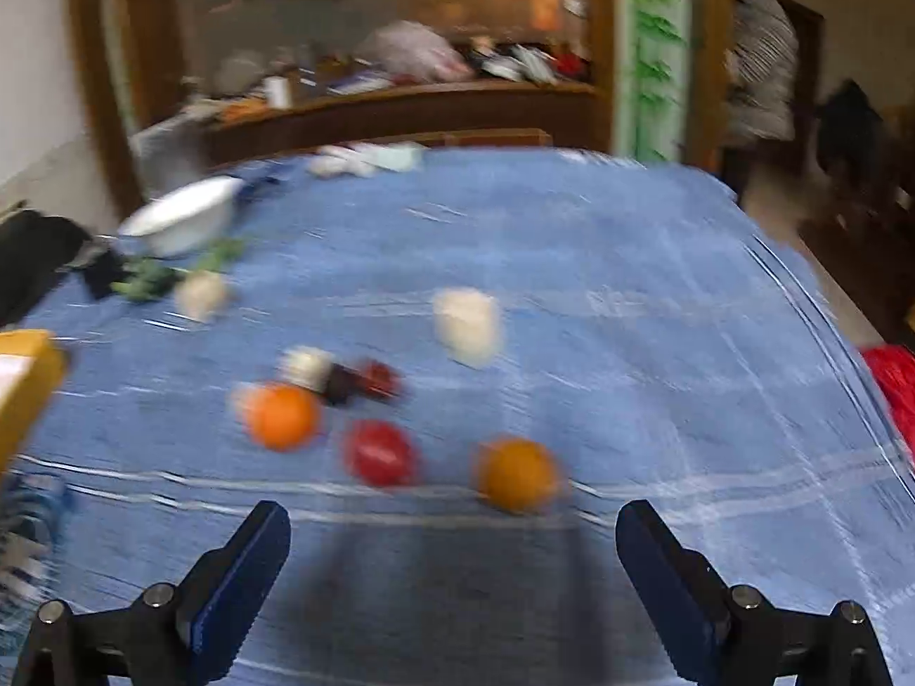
The brownish-orange round fruit @ x=516, y=475 or the white bowl, which one's closer?

brownish-orange round fruit

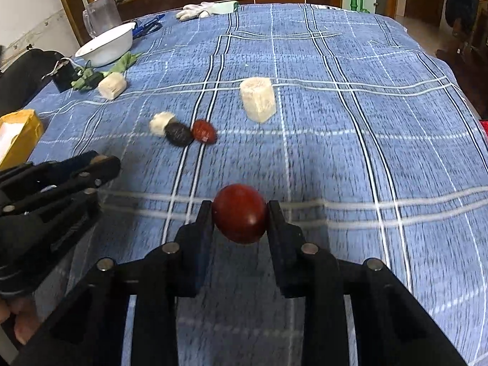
The white bowl or the smooth red fruit @ x=240, y=209, which one's closer?

smooth red fruit

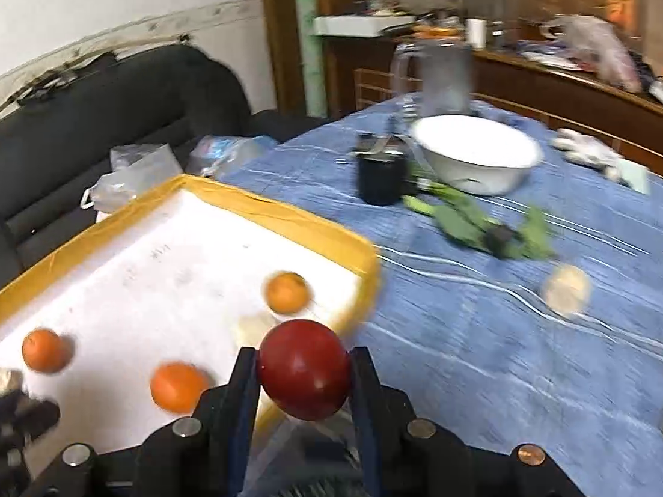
The red fruit @ x=303, y=362 or the white bowl, which one's closer?

red fruit

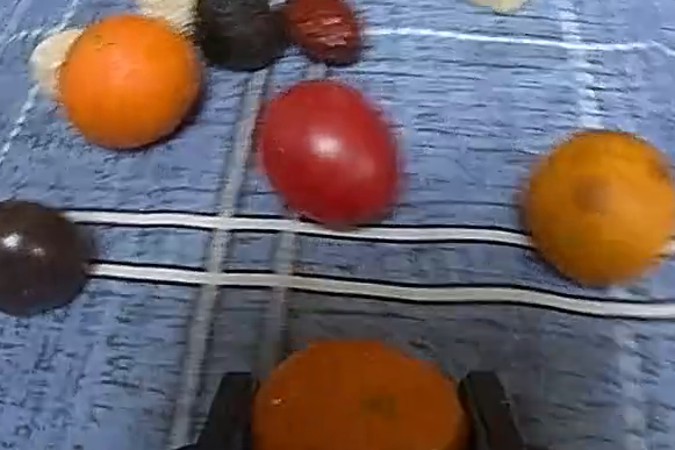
The round orange @ x=604, y=206 or the brownish-orange round fruit @ x=359, y=431, which one's closer?

brownish-orange round fruit

